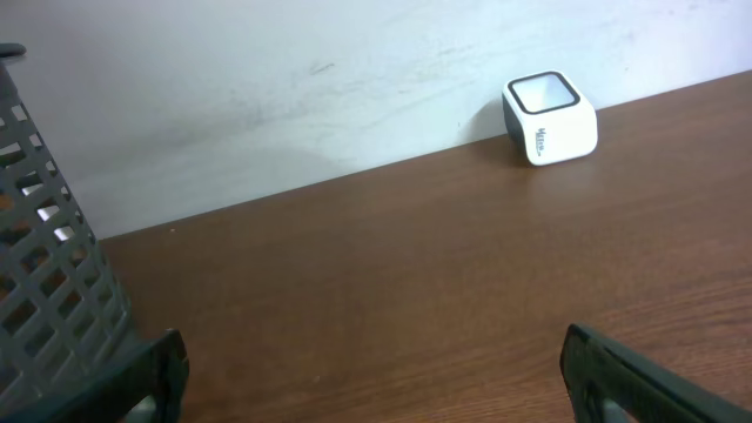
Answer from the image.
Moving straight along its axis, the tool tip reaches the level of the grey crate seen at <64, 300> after 15.9 cm.
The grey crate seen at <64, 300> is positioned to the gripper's left.
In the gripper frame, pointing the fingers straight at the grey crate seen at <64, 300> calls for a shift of 24.1 cm to the left and 11.6 cm down.
